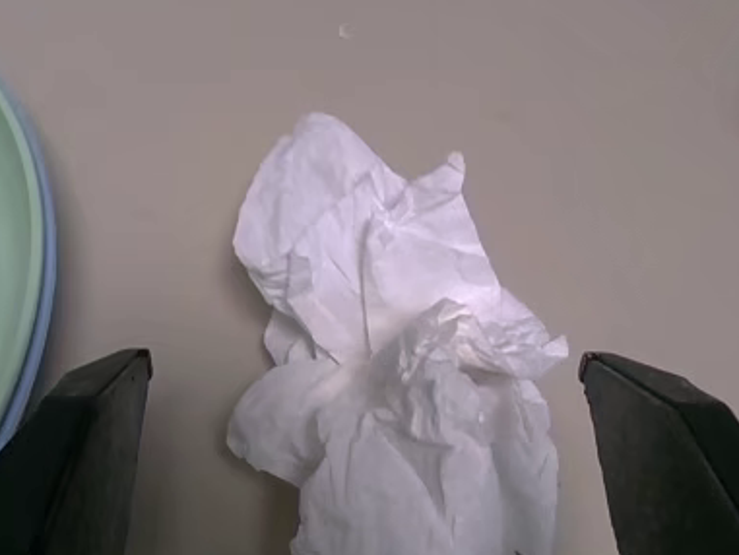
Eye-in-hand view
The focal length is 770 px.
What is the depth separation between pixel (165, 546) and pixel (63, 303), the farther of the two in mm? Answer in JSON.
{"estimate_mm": 24}

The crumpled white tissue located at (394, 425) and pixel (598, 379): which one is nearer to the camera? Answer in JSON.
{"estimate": "pixel (598, 379)"}

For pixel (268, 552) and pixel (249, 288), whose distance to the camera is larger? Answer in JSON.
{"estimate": "pixel (249, 288)"}

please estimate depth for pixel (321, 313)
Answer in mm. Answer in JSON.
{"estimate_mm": 156}

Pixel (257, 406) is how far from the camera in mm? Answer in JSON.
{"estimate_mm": 149}

